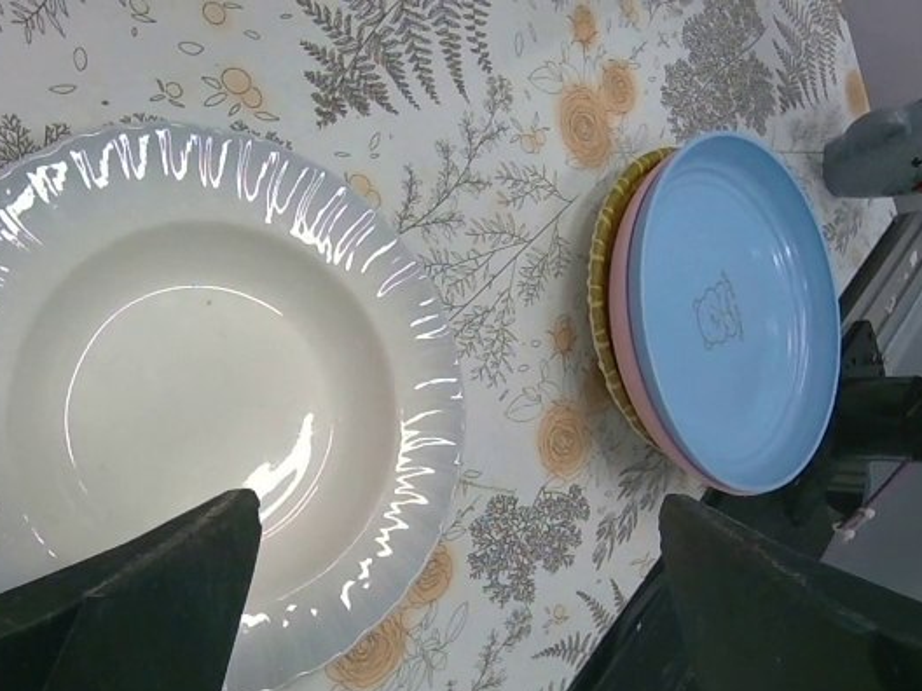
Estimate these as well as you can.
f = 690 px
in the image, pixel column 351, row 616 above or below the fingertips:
below
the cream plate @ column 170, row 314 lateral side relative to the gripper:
left
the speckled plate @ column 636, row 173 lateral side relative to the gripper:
right
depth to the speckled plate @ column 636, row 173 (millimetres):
361
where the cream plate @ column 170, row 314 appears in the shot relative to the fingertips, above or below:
above
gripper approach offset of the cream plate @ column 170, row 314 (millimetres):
95
